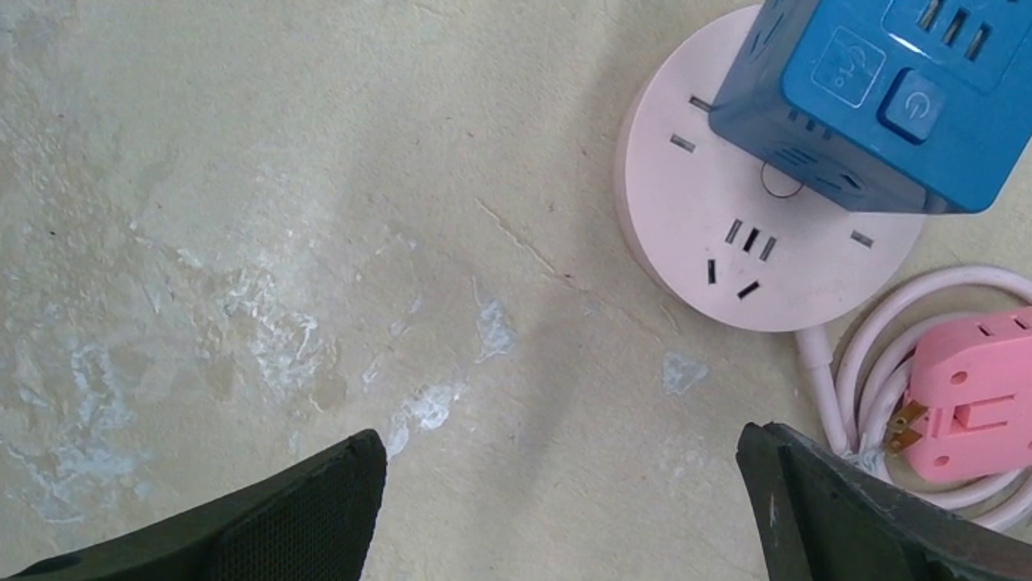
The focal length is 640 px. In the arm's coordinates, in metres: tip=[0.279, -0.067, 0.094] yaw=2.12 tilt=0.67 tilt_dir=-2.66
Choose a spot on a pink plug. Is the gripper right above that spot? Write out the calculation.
Pink plug: at (997, 394)
Spot straight below the gripper: (572, 360)
Error right in the image ≈ 0.147 m
Error up in the image ≈ -0.008 m
Image right, in the arm's axes = (cos(yaw), sin(yaw)) = (cos(2.12), sin(2.12)) = (-0.522, 0.853)
Image up, in the arm's axes = (-sin(yaw), cos(yaw)) = (-0.853, -0.522)
Move = error right × image right + error up × image up = 0.147 × (-0.522, 0.853) + (-0.008) × (-0.853, -0.522) = (-0.070, 0.130) m
New position = tip + move = (0.279, -0.067) + (-0.070, 0.130) = (0.209, 0.063) m
Distance to move = √((-0.070)² + 0.130²) = 0.148 m
Lined up (within 0.02 m)? 0.148 ≥ 0.02, so no
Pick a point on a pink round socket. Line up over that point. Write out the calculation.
Pink round socket: at (744, 254)
Spot straight below the gripper: (572, 360)
Error right in the image ≈ 0.054 m
Error up in the image ≈ 0.040 m
Image right, in the arm's axes = (cos(yaw), sin(yaw)) = (cos(2.12), sin(2.12)) = (-0.522, 0.853)
Image up, in the arm's axes = (-sin(yaw), cos(yaw)) = (-0.853, -0.522)
Move = error right × image right + error up × image up = 0.054 × (-0.522, 0.853) + 0.040 × (-0.853, -0.522) = (-0.062, 0.025) m
New position = tip + move = (0.279, -0.067) + (-0.062, 0.025) = (0.217, -0.042) m
Distance to move = √((-0.062)² + 0.025²) = 0.067 m
Lined up to begin with (within 0.02 m)? 0.067 ≥ 0.02, so no
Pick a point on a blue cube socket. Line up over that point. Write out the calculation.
Blue cube socket: at (908, 75)
Spot straight below the gripper: (572, 360)
Error right in the image ≈ 0.071 m
Error up in the image ≈ 0.081 m
Image right, in the arm's axes = (cos(yaw), sin(yaw)) = (cos(2.12), sin(2.12)) = (-0.522, 0.853)
Image up, in the arm's axes = (-sin(yaw), cos(yaw)) = (-0.853, -0.522)
Move = error right × image right + error up × image up = 0.071 × (-0.522, 0.853) + 0.081 × (-0.853, -0.522) = (-0.106, 0.018) m
New position = tip + move = (0.279, -0.067) + (-0.106, 0.018) = (0.173, -0.049) m
Distance to move = √((-0.106)² + 0.018²) = 0.108 m
Lined up to begin with (within 0.02 m)? 0.108 ≥ 0.02, so no
